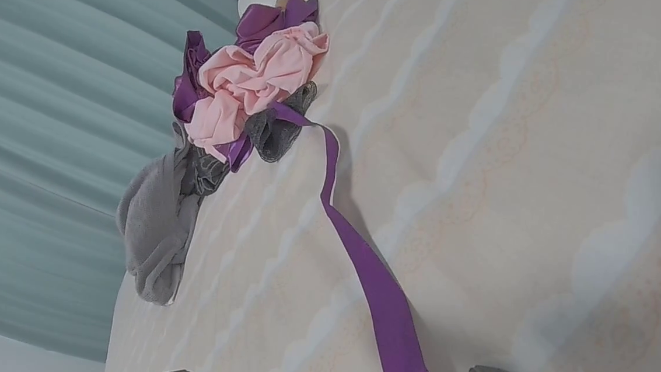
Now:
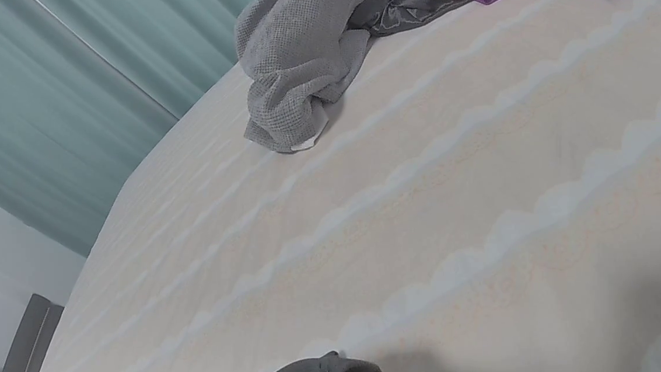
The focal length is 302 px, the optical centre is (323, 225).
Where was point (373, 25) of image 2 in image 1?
[196, 190]
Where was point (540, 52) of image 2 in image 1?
[230, 241]
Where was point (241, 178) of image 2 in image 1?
[155, 319]
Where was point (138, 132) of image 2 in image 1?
[116, 245]
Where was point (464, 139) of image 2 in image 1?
[200, 314]
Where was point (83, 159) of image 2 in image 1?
[77, 281]
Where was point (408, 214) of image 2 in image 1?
[185, 359]
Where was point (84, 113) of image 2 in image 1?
[65, 243]
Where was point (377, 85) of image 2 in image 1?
[192, 255]
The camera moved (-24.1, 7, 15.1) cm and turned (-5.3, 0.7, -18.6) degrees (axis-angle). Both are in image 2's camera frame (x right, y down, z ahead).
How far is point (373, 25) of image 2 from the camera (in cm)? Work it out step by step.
In image 1: (196, 190)
Lens distortion: too large to triangulate
Estimated depth ≈ 31.6 cm
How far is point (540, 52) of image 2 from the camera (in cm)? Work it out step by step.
In image 1: (230, 241)
Lens distortion: too large to triangulate
Estimated depth ≈ 15.7 cm
